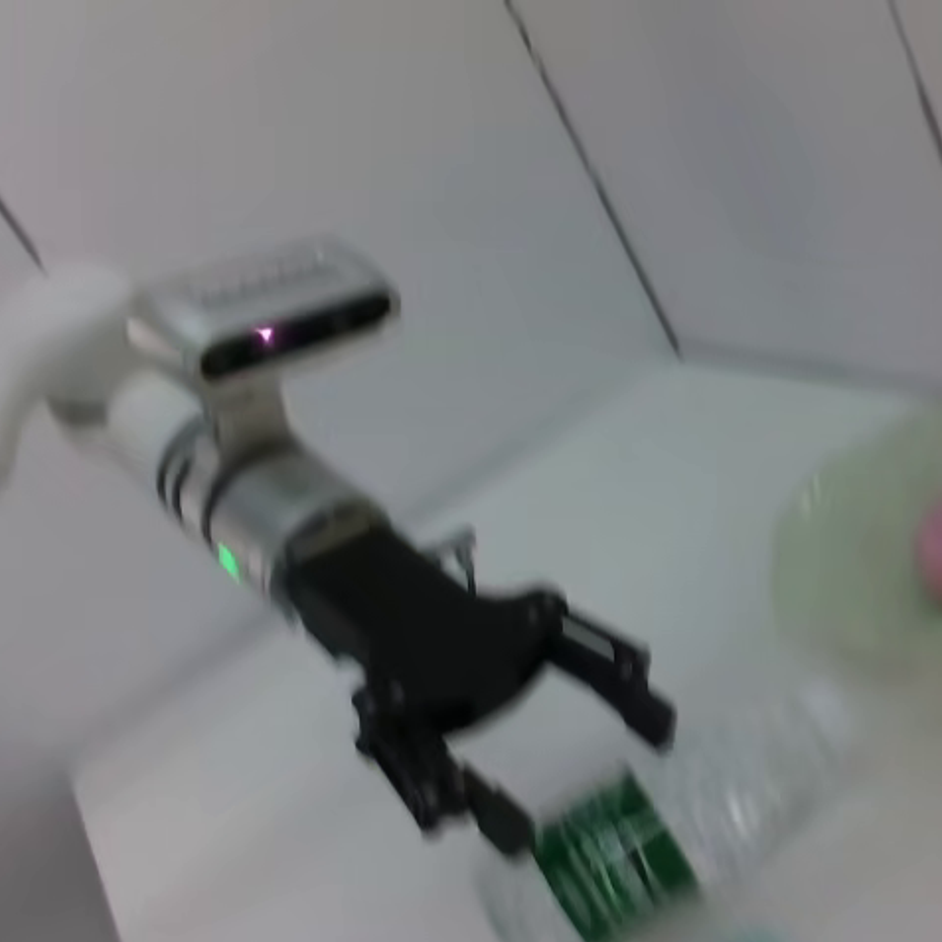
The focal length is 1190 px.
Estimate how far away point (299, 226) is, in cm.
92.9
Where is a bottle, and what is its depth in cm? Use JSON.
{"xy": [694, 818], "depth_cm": 56.2}
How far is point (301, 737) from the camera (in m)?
0.795
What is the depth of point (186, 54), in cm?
86.7
